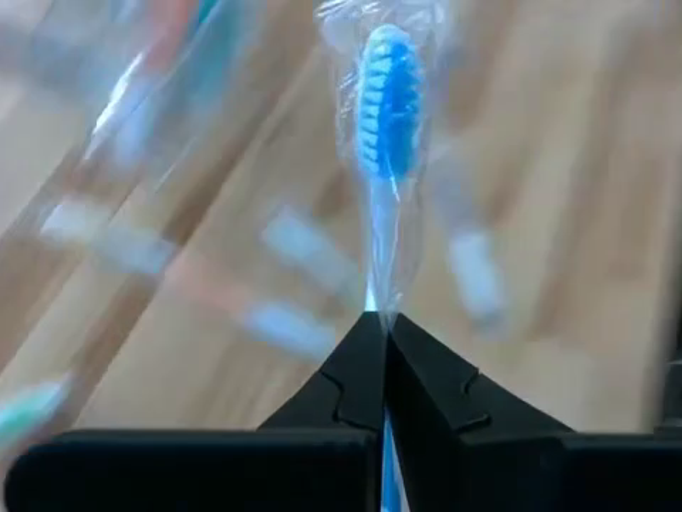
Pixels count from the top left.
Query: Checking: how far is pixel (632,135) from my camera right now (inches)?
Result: Roughly 15.0 inches from the viewpoint.
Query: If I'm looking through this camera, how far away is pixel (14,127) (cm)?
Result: I'd estimate 26.8 centimeters.
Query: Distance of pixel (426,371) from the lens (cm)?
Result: Roughly 7.5 centimeters.
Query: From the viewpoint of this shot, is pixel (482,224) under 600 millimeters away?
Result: yes
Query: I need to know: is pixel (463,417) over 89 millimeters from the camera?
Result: no
